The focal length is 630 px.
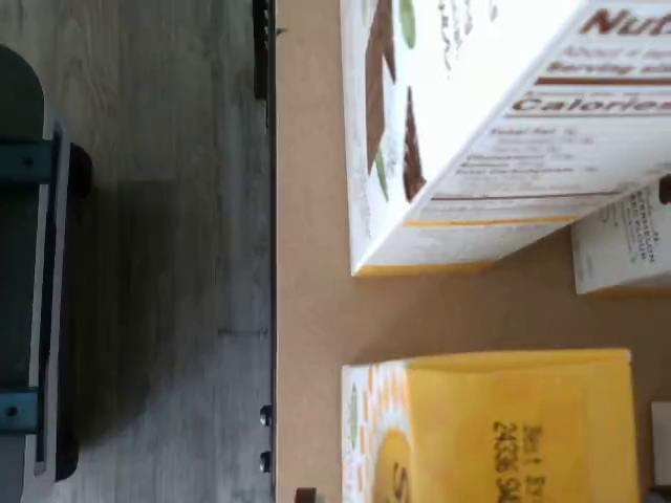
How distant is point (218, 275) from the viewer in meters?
0.974

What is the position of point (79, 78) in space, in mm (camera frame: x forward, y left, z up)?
(1005, 419, 292)

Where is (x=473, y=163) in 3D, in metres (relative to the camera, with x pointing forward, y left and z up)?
(0.116, -0.024, 0.018)

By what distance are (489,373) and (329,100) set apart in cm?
17.7

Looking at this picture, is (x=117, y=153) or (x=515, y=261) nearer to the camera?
(x=515, y=261)

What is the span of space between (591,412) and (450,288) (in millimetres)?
141

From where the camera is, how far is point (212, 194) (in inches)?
39.21

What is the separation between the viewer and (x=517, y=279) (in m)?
0.263

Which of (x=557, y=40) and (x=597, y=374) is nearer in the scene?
(x=557, y=40)

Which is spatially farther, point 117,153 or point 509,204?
point 117,153

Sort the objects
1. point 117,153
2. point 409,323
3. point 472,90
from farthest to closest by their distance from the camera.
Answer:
point 117,153
point 409,323
point 472,90

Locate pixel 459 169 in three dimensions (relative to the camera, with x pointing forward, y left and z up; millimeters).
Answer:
(120, -22, 18)

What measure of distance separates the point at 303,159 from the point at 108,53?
34.91 inches

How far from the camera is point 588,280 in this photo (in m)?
0.253

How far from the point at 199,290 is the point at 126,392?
0.180m

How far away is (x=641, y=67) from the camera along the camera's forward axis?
0.265ft

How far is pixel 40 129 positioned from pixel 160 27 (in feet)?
1.514

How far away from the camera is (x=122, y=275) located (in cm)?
95.7

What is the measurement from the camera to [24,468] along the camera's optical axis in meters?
0.592

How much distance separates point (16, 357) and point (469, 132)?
619 mm

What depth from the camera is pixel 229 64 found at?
1037 millimetres

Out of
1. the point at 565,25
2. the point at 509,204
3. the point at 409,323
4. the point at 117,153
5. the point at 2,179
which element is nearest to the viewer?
the point at 565,25

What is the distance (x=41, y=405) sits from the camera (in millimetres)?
599
